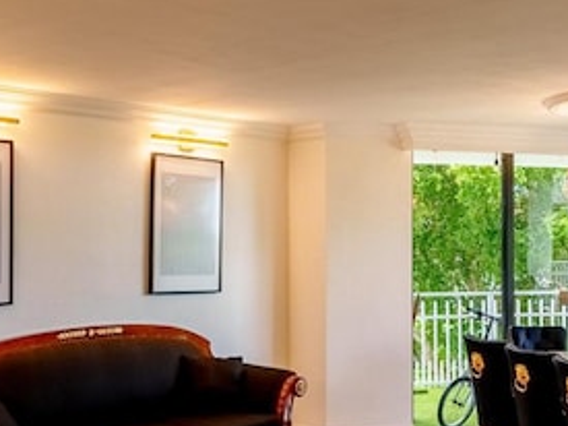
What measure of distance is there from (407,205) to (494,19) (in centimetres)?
305

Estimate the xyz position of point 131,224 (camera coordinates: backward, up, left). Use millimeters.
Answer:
(-5147, -77, 1006)

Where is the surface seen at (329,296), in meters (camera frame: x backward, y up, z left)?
(-5.80, -0.62, -0.33)

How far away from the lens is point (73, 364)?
455cm

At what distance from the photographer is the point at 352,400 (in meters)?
5.85

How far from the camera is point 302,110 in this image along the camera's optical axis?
5.29m

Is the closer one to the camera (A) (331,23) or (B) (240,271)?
(A) (331,23)

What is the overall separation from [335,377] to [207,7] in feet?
11.6

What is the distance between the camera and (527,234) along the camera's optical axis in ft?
21.3

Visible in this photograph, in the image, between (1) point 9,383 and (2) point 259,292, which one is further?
(2) point 259,292

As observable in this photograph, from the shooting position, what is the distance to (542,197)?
6548mm

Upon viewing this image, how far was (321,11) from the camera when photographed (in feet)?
9.78

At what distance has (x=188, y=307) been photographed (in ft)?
17.9

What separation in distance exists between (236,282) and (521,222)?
2.43 m

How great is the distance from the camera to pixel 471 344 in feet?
15.9

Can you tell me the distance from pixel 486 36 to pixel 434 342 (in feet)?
12.8

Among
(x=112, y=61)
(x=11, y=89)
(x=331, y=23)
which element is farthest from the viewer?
(x=11, y=89)

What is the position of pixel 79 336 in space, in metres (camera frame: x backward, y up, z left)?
(-4.75, -0.75, 1.25)

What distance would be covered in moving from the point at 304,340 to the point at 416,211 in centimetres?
145

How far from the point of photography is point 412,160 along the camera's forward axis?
6.07m

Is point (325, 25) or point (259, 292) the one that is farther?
point (259, 292)

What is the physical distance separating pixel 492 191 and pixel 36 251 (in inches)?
144

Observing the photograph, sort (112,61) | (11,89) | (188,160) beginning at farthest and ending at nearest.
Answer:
(188,160) > (11,89) > (112,61)
